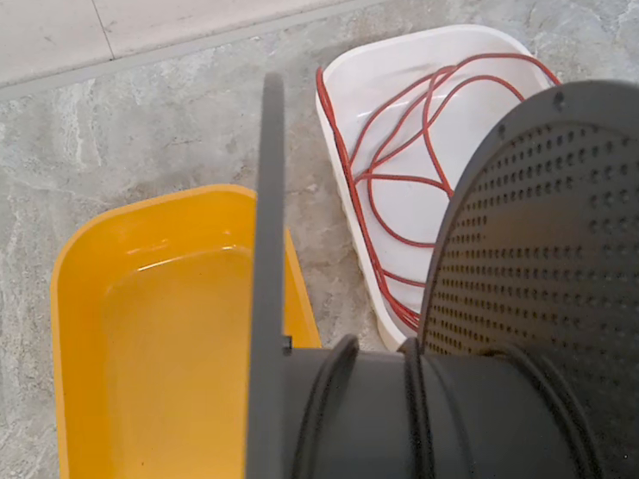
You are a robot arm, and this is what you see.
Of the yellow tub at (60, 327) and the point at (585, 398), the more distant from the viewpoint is the yellow tub at (60, 327).
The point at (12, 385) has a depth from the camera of 39.7 cm.
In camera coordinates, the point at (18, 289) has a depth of 43.1 cm.
